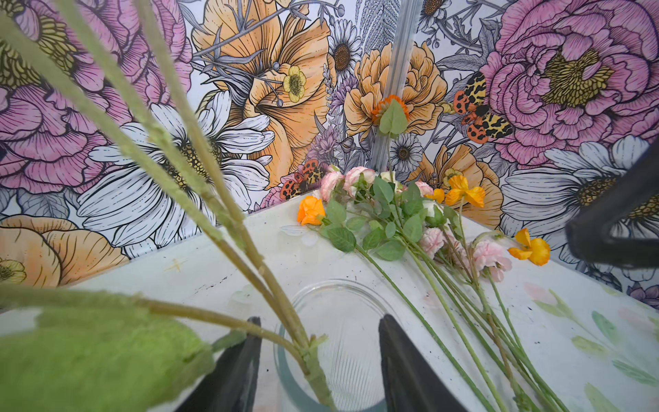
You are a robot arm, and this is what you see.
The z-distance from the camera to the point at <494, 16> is 49.4 centimetres.
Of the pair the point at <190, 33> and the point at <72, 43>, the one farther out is the point at <190, 33>.
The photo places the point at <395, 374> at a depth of 7.8 centimetres.
